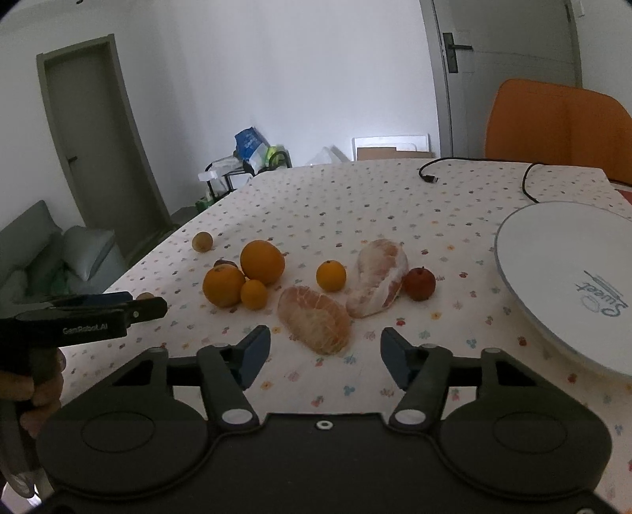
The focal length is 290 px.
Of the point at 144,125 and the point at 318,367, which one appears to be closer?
the point at 318,367

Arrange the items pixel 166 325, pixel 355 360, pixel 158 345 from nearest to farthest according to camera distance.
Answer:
pixel 355 360
pixel 158 345
pixel 166 325

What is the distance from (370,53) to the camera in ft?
4.418

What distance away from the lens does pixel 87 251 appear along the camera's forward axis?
121.9 cm

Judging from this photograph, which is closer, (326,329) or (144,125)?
(326,329)

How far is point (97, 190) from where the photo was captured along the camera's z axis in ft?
6.356

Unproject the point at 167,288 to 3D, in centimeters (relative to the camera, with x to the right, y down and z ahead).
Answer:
(-18.0, 3.0, 30.2)

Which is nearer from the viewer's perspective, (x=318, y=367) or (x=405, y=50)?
(x=318, y=367)

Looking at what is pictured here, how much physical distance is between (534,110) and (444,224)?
50.4 centimetres

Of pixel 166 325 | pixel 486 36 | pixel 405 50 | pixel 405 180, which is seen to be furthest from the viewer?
pixel 405 50

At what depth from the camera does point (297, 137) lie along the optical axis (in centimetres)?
184.0

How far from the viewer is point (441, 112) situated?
138.9 centimetres

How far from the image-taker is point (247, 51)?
1.561m

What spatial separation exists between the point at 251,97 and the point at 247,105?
0.072 meters

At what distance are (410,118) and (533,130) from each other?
113.3cm

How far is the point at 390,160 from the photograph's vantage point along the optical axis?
51.4cm

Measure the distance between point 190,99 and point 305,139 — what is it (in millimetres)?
1077

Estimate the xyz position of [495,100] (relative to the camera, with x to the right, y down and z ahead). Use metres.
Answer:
(0.388, -0.367, 0.515)

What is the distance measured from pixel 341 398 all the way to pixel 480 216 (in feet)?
0.822

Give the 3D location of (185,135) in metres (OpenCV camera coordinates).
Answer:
(-1.192, -1.081, 2.153)

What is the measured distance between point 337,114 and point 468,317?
1733mm

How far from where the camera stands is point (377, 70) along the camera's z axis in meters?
1.398

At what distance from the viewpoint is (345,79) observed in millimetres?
1493
